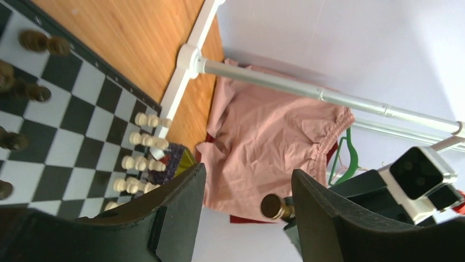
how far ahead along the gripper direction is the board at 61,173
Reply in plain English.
Only counting the approach direction, the board at 61,173 is forward of the fingertip plane by 3.6 cm.

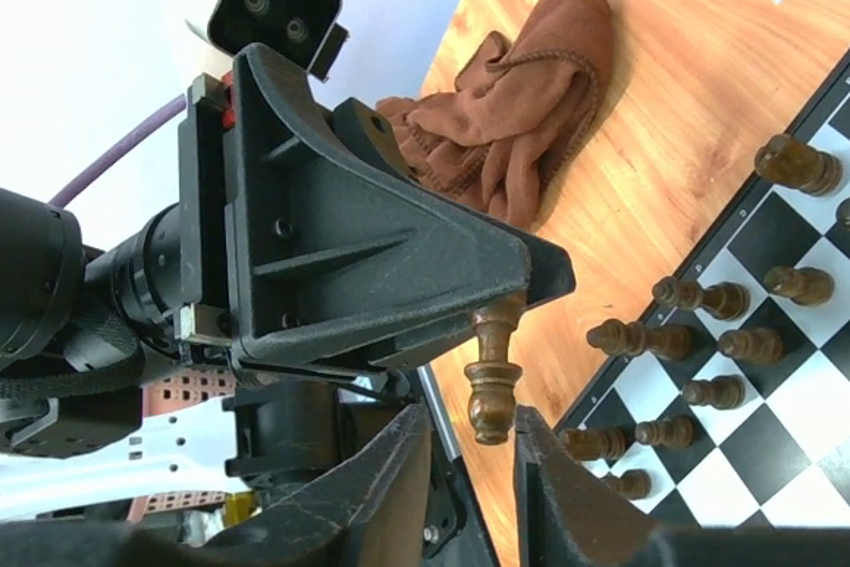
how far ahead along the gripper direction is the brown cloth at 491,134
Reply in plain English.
Only counting the approach direction, the brown cloth at 491,134 is forward of the fingertip plane by 28.2 cm.

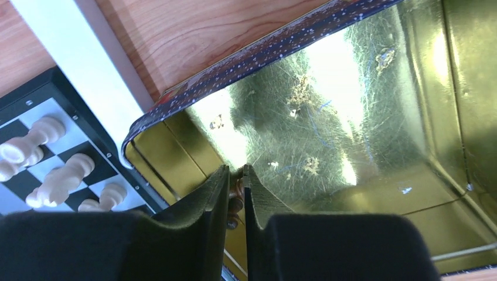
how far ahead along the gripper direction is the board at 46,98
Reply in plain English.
Only counting the approach direction, the board at 46,98 is forward of the fingertip plane by 3.3 cm.

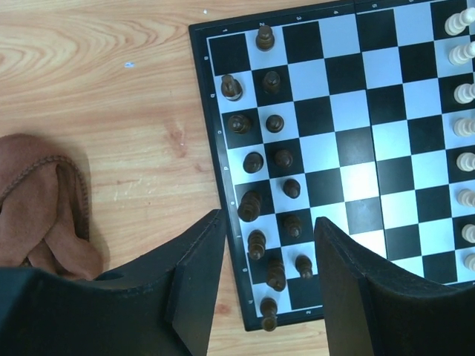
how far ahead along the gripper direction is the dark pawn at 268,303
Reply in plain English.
Only counting the approach direction, the dark pawn at 268,303 is forward of the fingertip plane by 2.0 cm.

